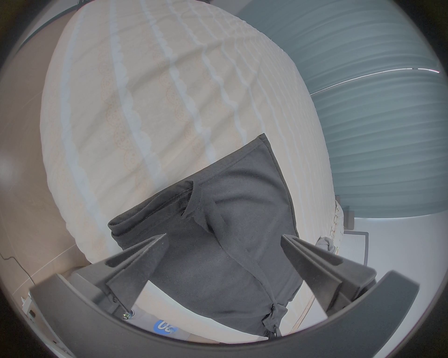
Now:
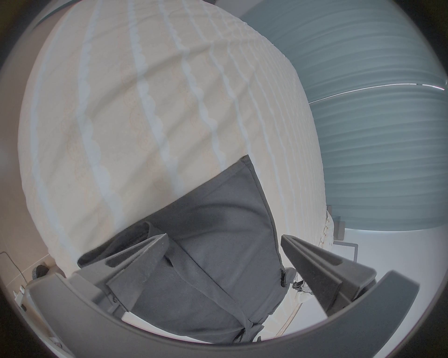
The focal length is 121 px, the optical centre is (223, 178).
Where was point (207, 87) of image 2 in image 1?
[225, 76]
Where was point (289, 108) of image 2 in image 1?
[293, 98]
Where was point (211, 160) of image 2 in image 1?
[235, 134]
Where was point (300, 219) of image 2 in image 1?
[312, 202]
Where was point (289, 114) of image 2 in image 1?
[293, 103]
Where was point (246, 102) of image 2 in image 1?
[257, 90]
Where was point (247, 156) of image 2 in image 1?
[263, 134]
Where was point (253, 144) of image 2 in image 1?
[266, 126]
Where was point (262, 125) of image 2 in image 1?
[272, 110]
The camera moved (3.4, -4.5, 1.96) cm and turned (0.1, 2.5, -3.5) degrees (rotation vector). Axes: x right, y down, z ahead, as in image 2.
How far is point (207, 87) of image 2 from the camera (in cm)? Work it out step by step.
In image 1: (225, 76)
Lens distortion: too large to triangulate
Estimated depth ≈ 17.1 cm
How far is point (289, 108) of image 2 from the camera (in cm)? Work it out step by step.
In image 1: (293, 98)
Lens distortion: too large to triangulate
Estimated depth ≈ 42.2 cm
